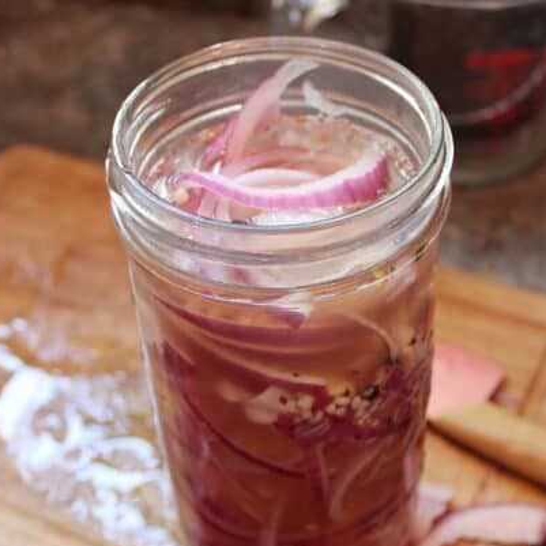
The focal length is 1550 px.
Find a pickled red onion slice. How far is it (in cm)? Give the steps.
Location: (302, 194)
Edges: (172, 183), (387, 180)
Span in the image = sqrt((387 - 172)^2 + (183 - 180)^2) = 215 px
Actual span: about 5.6 cm
Distance from the camera = focal length * actual span / span in the image = 1550 * 5.6 / 215 = 40.4 cm
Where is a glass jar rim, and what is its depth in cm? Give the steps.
Location: (297, 51)
Edges: (115, 127), (447, 127)
Span in the image = 447 - 115 = 332 px
Actual span: about 9.2 cm
Distance from the camera = focal length * actual span / span in the image = 1550 * 9.2 / 332 = 43.0 cm
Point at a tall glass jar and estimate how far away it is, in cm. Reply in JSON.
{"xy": [287, 332], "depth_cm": 40.0}
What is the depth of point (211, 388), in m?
0.420
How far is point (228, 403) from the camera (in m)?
0.420
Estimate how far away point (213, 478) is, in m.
0.448
